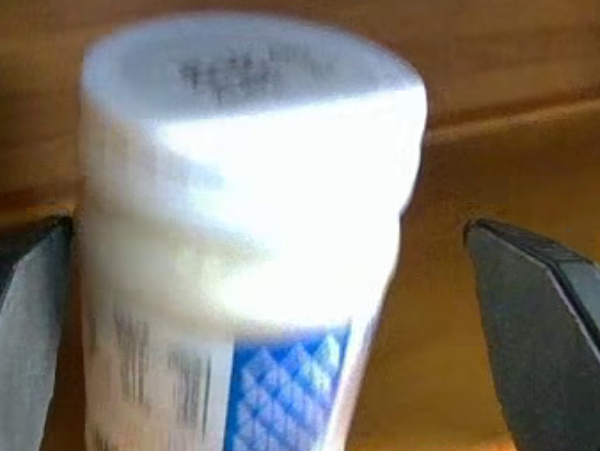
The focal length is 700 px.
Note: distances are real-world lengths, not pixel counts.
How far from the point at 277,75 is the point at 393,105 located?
0.019m

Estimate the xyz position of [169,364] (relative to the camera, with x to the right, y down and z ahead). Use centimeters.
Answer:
(-2.0, 2.2, 10.8)

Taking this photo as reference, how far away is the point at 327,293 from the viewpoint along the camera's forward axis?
0.352 feet

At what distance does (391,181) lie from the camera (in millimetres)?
109

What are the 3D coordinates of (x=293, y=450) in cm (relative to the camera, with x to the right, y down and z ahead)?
(-0.1, 3.8, 12.1)

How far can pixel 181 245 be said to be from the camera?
0.097 m

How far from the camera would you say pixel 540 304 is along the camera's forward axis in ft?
0.310

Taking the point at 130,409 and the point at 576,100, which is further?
the point at 576,100

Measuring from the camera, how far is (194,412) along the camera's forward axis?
112 mm

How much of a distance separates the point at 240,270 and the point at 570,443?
0.151ft

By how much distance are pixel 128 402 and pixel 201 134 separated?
50 mm

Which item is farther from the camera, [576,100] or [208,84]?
[576,100]

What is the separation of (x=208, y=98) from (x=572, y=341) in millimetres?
57

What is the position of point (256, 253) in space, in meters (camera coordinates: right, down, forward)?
(-0.006, 0.004, 0.099)

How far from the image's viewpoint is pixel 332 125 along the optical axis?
0.326 ft

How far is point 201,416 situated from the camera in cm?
11.2

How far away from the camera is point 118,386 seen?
11.6 centimetres

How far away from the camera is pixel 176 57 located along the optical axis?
11.4cm

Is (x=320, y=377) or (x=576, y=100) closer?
(x=320, y=377)
